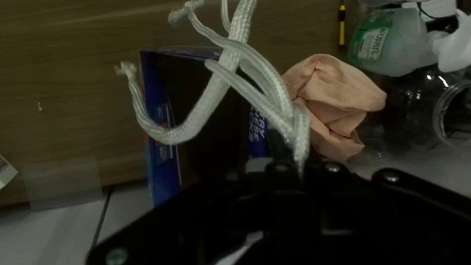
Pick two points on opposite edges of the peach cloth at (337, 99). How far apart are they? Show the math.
Real span ≈ 19.5 cm
Edges: (314, 55), (363, 146)
Apparent span = √((363 − 314)² + (146 − 55)²) = 103 px
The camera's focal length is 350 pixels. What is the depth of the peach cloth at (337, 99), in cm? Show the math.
Distance = focal length × real span / apparent span = 350 × 19.5 / 103 = 66.3 cm
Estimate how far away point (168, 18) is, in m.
0.640
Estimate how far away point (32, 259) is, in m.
0.525
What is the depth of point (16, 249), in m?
0.554
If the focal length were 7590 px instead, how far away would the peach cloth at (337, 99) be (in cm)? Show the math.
Distance = focal length × real span / apparent span = 7590 × 19.5 / 103 = 1436.9 cm
